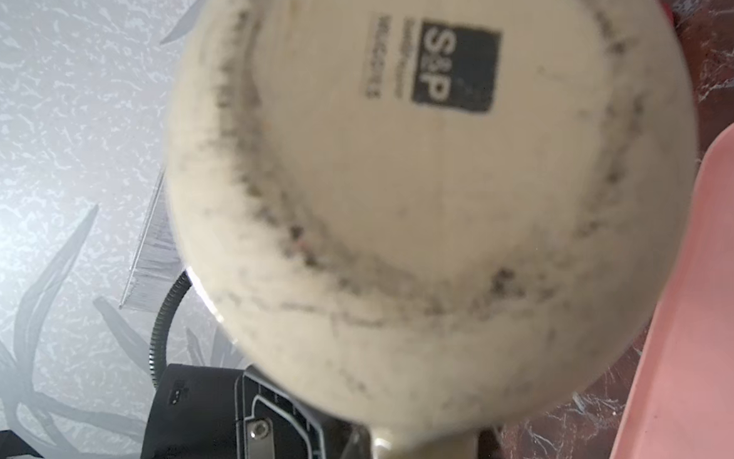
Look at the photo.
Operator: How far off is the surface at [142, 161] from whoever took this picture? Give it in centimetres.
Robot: 65.9 centimetres.
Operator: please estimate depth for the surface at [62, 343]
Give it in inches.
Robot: 27.8 inches.
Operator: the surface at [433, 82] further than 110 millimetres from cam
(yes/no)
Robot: No.
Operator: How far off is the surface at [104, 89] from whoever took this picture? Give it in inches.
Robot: 24.6 inches.
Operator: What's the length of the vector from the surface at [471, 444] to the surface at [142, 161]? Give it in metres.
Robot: 0.693 metres.
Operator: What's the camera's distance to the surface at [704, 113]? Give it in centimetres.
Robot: 26.9 centimetres.
